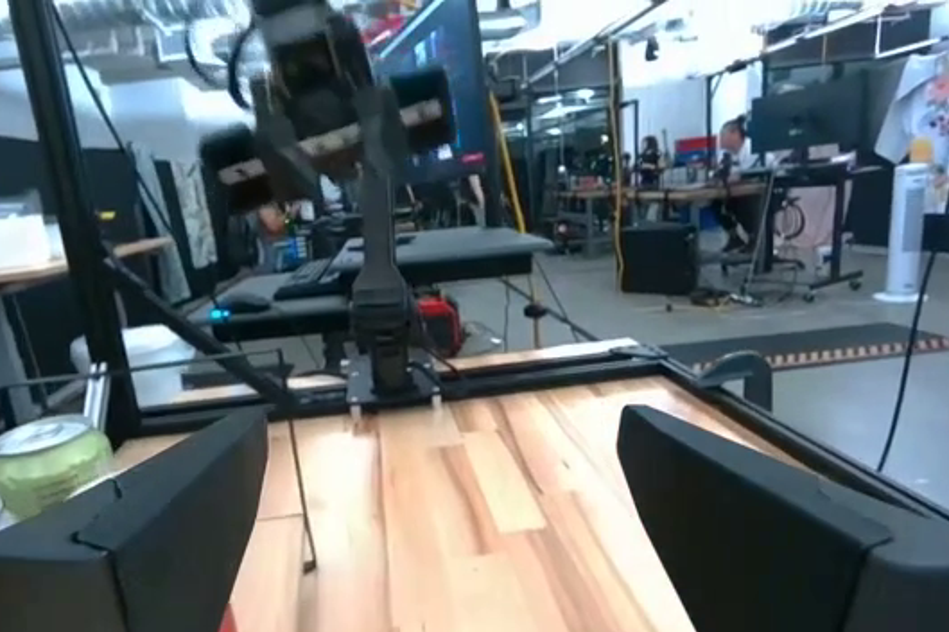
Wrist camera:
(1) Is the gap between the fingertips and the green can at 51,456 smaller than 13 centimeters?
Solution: Nope
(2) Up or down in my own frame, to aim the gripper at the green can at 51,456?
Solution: Down
